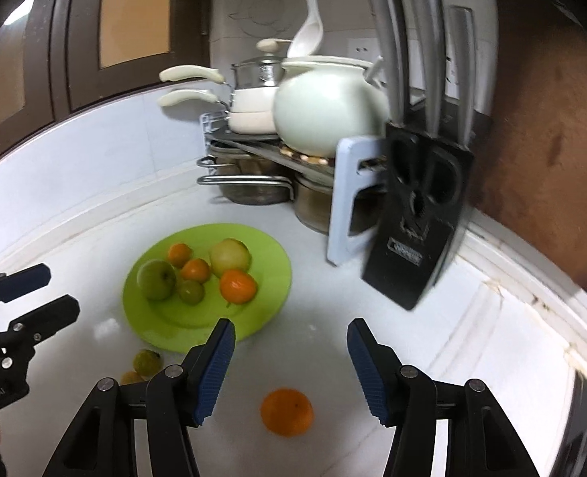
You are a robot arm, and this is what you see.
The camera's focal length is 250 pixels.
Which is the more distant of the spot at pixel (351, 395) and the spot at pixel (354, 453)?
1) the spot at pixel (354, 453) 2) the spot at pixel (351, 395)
2

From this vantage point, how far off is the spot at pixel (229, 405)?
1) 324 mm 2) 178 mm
2

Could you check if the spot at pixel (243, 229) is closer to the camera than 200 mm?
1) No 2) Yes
1

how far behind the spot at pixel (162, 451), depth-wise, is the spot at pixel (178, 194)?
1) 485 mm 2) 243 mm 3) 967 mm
1

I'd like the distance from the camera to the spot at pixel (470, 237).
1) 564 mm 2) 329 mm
2

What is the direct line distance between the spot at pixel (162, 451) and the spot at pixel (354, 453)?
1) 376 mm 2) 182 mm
2

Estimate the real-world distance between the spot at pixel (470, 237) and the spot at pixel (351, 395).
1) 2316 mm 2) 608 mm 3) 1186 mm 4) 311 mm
4

